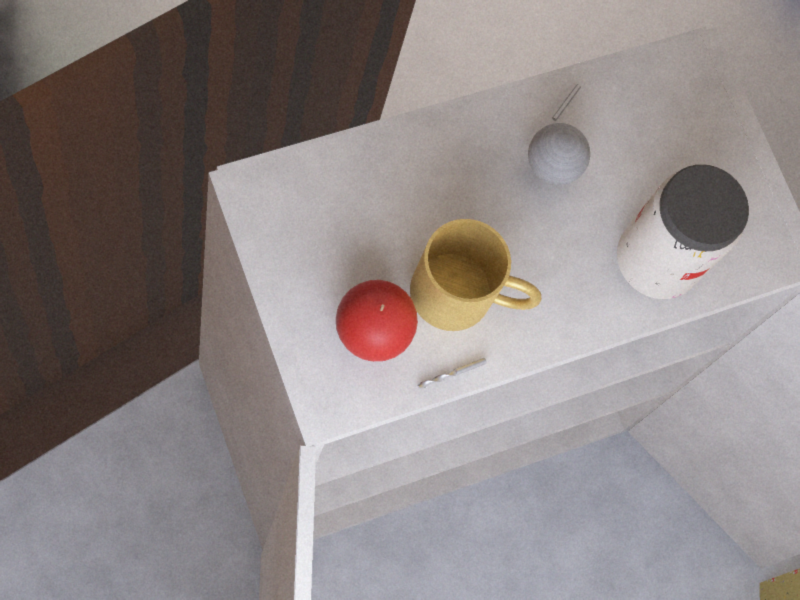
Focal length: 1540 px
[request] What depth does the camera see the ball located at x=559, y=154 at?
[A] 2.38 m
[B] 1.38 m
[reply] B
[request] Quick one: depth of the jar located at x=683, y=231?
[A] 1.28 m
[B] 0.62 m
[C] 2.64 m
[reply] A
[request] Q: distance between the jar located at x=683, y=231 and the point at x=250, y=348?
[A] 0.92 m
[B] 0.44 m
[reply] B
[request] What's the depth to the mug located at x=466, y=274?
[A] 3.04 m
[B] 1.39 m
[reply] B
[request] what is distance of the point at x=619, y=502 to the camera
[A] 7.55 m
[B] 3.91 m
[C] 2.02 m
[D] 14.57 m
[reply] C
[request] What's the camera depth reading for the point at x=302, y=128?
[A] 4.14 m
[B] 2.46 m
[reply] B
